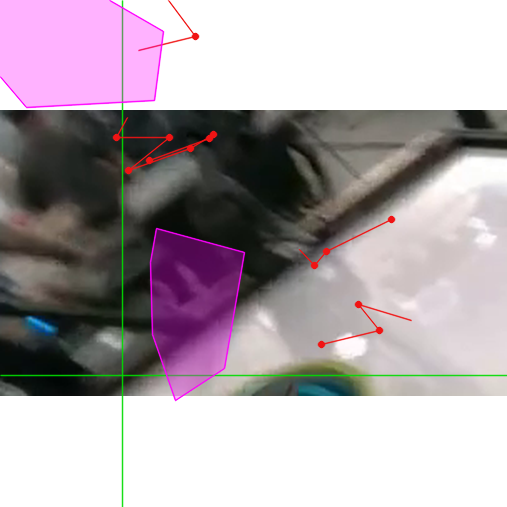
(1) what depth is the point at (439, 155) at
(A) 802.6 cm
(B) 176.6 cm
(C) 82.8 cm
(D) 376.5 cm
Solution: (C) 82.8 cm
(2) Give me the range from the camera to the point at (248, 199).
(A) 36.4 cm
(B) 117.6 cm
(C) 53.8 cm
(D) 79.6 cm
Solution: (D) 79.6 cm
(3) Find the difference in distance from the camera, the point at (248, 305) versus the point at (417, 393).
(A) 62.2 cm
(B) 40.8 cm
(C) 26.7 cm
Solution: (B) 40.8 cm
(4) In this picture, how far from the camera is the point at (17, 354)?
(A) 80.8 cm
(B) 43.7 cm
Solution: (A) 80.8 cm
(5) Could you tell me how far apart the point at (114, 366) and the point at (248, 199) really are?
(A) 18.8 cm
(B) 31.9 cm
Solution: (B) 31.9 cm
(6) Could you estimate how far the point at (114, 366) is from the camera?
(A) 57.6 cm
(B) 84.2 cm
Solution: (B) 84.2 cm
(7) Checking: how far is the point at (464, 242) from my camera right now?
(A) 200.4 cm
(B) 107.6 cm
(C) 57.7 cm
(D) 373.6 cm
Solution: (C) 57.7 cm
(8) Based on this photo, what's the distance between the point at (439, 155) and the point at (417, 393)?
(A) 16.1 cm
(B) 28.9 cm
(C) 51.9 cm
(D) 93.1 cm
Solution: (C) 51.9 cm
